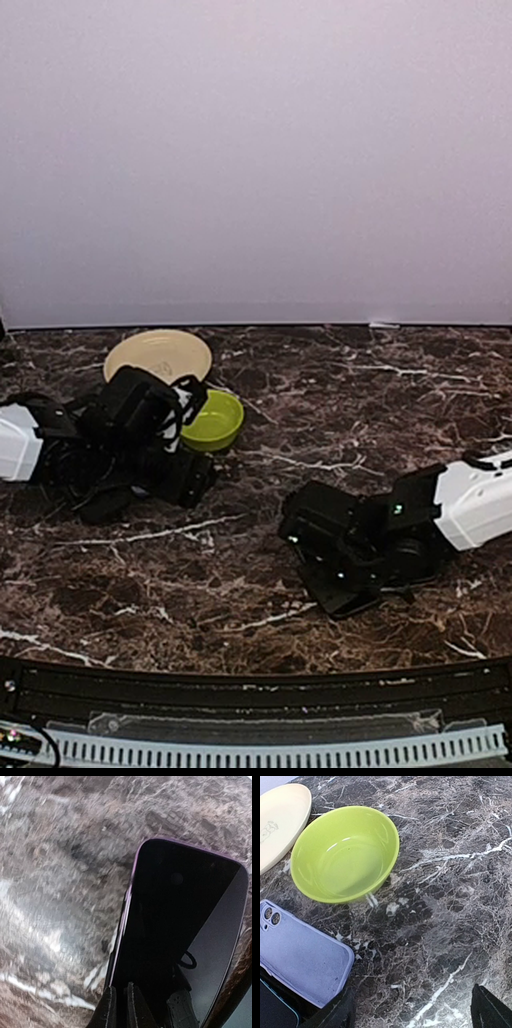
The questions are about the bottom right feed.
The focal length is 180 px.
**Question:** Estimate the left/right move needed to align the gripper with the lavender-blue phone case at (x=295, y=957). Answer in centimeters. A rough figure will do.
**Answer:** 13 cm to the left.

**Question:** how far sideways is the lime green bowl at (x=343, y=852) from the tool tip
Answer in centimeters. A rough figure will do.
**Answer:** 8 cm to the left.

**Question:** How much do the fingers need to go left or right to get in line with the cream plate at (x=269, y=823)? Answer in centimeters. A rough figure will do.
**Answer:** 25 cm to the left.

